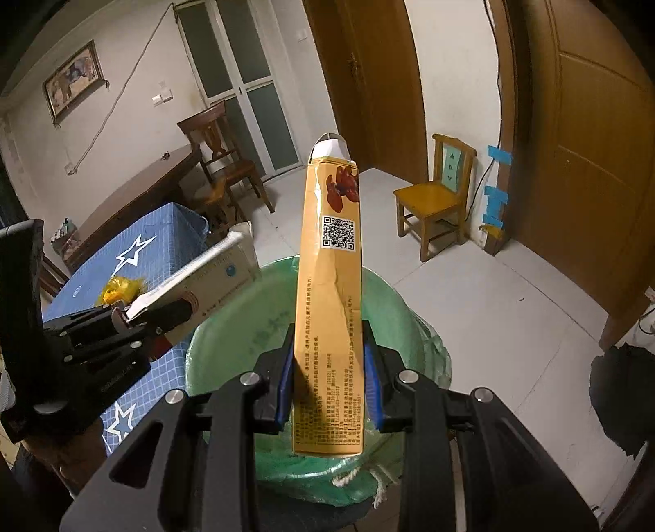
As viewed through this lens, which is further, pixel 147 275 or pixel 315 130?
pixel 315 130

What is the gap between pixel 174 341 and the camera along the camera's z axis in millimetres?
156

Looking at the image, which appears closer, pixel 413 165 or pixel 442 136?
pixel 442 136

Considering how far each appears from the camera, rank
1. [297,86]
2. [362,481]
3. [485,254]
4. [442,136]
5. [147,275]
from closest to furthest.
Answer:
[362,481]
[147,275]
[442,136]
[485,254]
[297,86]

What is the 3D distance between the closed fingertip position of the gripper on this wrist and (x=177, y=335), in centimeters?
11.8

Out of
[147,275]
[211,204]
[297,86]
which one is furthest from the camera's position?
[297,86]

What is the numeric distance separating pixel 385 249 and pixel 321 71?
1417 mm

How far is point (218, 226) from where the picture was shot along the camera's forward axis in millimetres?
1581

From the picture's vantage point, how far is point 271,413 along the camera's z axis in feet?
0.212

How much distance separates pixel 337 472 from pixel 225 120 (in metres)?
2.222

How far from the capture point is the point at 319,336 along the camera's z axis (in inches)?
3.94

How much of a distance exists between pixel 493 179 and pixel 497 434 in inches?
44.29

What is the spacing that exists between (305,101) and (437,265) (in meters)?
1.858

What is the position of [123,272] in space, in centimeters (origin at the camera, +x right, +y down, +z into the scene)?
(-44.4, 0.2, 40.4)

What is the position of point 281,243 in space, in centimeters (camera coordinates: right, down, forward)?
(-30.7, -17.6, 155.3)

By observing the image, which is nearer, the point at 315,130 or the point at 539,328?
the point at 539,328

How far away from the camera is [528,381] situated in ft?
2.097

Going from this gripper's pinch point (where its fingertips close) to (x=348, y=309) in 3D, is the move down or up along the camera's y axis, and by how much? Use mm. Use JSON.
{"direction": "up", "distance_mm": 20}

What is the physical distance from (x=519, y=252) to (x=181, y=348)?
1.416 metres

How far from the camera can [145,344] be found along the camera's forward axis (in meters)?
0.113

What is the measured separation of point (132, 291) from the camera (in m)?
0.316

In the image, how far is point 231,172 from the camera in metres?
1.664

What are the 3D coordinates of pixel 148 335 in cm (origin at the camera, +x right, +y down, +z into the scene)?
(-11.5, 4.1, 12.5)

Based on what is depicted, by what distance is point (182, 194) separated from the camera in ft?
5.876

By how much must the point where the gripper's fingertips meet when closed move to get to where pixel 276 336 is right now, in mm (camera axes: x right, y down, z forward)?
(-77, 55, 213)

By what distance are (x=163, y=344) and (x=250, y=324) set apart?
16.7 cm

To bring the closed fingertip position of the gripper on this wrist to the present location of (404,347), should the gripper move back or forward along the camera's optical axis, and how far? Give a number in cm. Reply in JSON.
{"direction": "forward", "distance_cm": 7.5}
